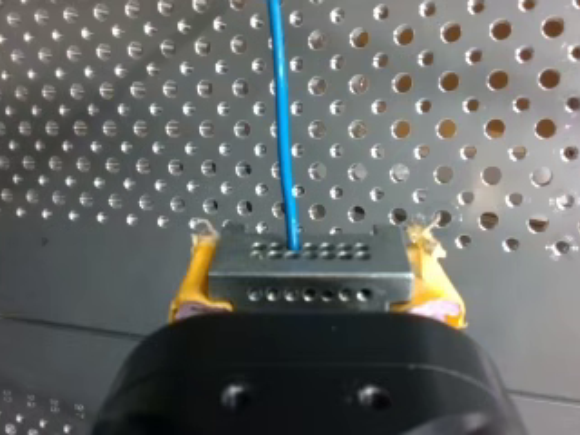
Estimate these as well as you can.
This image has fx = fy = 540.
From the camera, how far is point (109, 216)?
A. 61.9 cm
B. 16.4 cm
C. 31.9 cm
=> C
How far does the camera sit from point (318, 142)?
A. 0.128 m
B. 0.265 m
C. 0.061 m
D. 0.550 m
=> B
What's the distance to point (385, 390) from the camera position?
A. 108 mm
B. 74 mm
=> B
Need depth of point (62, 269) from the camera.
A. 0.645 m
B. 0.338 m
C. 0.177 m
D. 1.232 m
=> B
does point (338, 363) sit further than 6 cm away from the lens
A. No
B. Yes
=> B
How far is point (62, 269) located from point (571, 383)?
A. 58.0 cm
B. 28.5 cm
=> B
